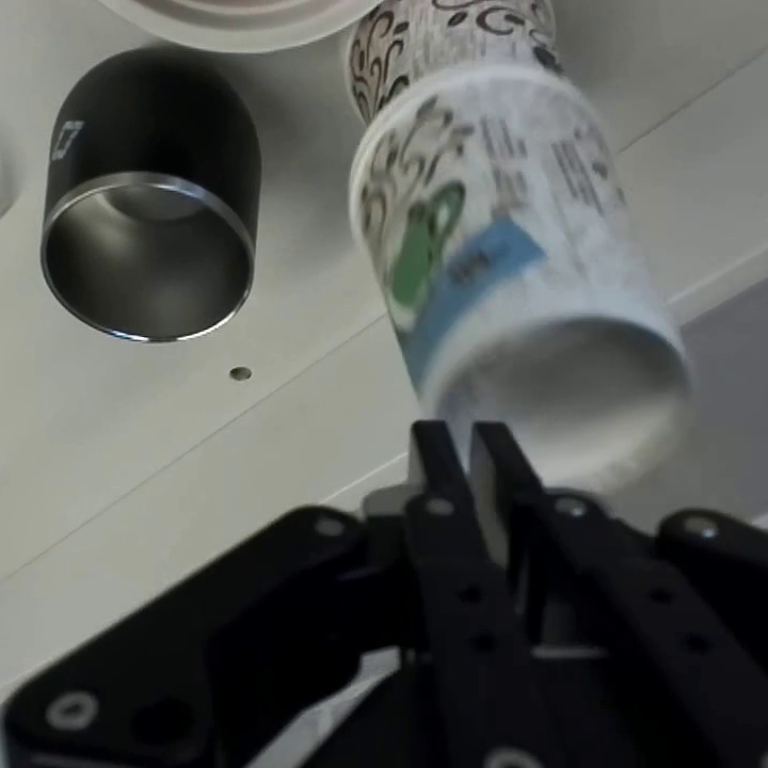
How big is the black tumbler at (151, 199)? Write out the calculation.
Physical size ~ 12.4 cm
Opposite edges: (140, 340), (164, 50)
Apparent size = sqrt((164 - 140)**2 + (340 - 50)**2) = 291 px
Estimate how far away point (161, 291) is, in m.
0.340
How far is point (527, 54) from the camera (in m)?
0.261
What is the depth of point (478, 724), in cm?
7.4
